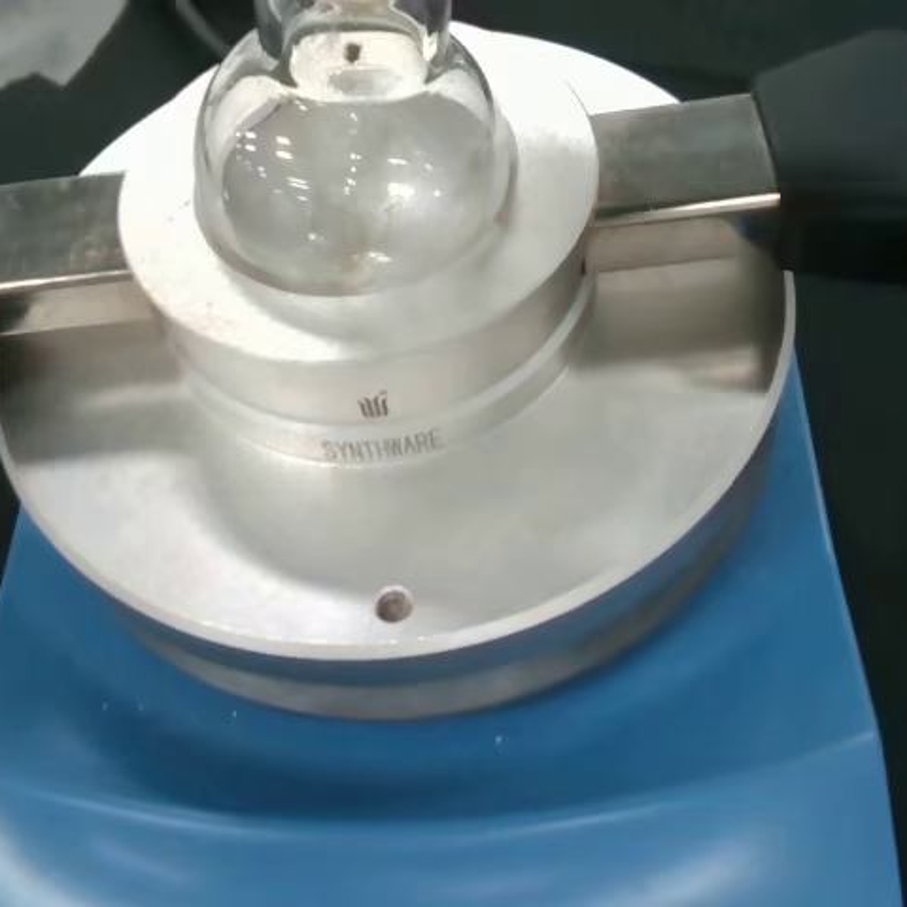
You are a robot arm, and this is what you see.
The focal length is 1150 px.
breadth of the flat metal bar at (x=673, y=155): 3 cm
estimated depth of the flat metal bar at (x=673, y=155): 19 cm
